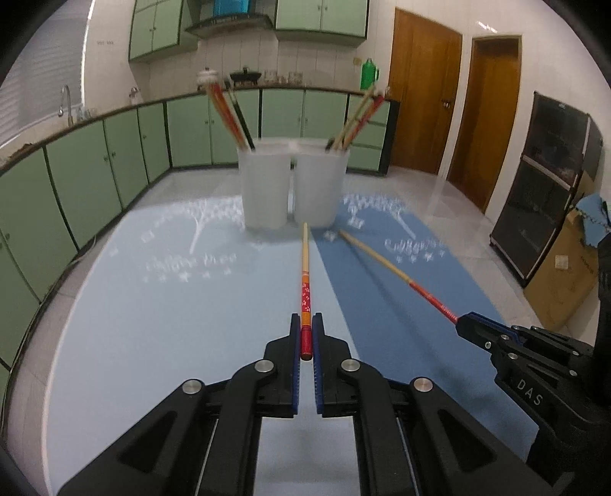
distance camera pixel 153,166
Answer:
roughly 1.636 metres
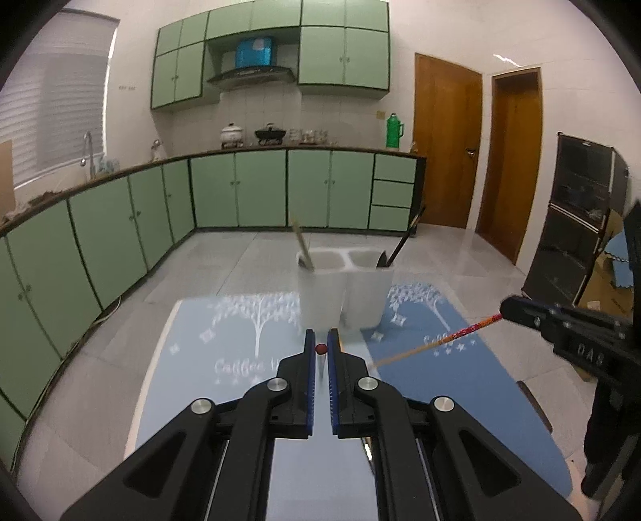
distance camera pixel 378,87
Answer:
roughly 1.613 metres
